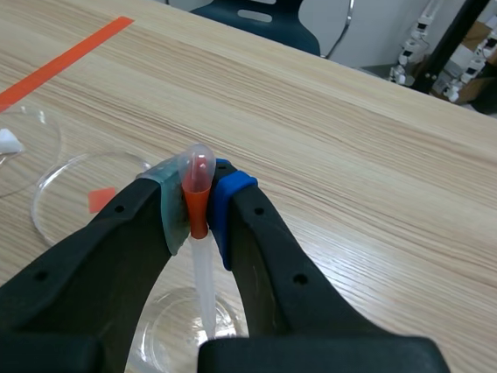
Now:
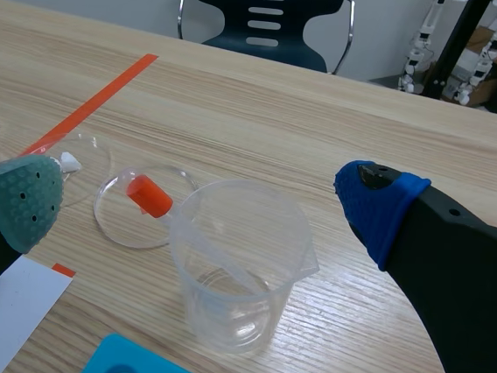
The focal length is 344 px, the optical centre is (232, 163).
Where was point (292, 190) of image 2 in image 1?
[274, 194]
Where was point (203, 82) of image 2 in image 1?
[182, 56]
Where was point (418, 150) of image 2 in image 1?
[418, 156]
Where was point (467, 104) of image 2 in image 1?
[456, 101]
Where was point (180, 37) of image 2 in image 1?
[166, 2]
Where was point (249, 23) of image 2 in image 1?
out of view
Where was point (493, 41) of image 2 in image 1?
[489, 39]
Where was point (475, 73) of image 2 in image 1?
[467, 70]
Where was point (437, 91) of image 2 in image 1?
[427, 85]
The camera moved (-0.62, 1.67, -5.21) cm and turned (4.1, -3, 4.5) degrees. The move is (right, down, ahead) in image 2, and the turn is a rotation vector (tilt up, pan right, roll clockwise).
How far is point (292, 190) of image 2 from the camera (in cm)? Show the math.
In image 1: (274, 194)
Lens distortion: small
Corrected for the turn = (274, 194) rotated by (-4.1, 3, -4.5) degrees = (296, 215)
Disparity in y = 215 − 190 = 25 px
Pixels from centre = 215 − 163 = 52 px
Depth = (focal length × move down − pixels from centre × move ahead) / disparity = (344 × 1.67 − 52 × (-5.21)) / 25 = (574.48 − (-270.92)) / 25 = 845.4 / 25 = 33.8 cm
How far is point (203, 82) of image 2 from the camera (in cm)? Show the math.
In image 1: (182, 56)
Lens distortion: small
Corrected for the turn = (182, 56) rotated by (-4.1, 3, -4.5) degrees = (194, 86)
Disparity in x = 194 − 203 = -9 px, too small to triangulate
Depth ≈ 45.6 cm
